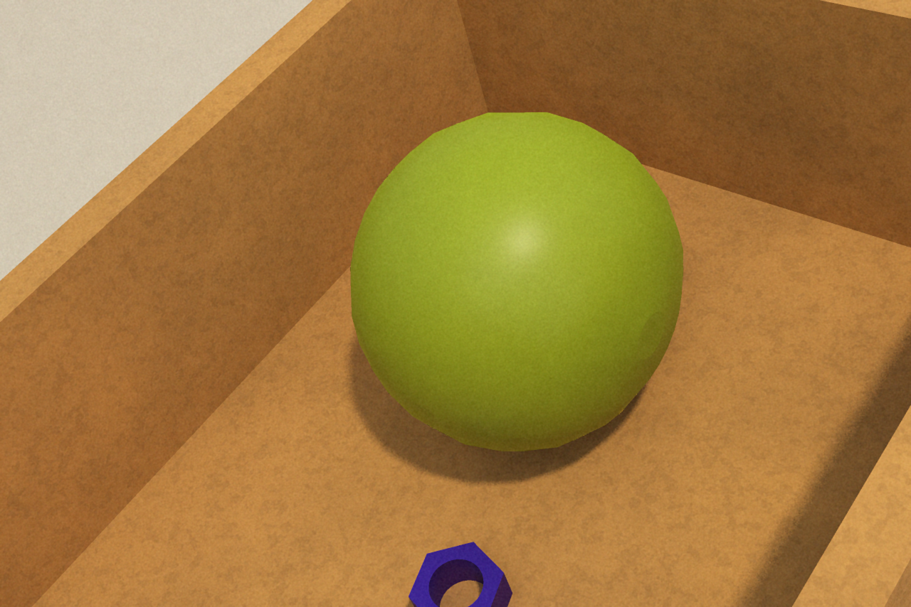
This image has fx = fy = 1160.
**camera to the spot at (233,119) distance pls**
0.294 m.

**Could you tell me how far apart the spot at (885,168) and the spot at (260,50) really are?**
0.163 m.

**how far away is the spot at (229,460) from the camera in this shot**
0.312 m.

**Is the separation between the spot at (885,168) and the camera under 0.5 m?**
Yes.

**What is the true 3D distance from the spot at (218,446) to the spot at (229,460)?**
0.006 m.

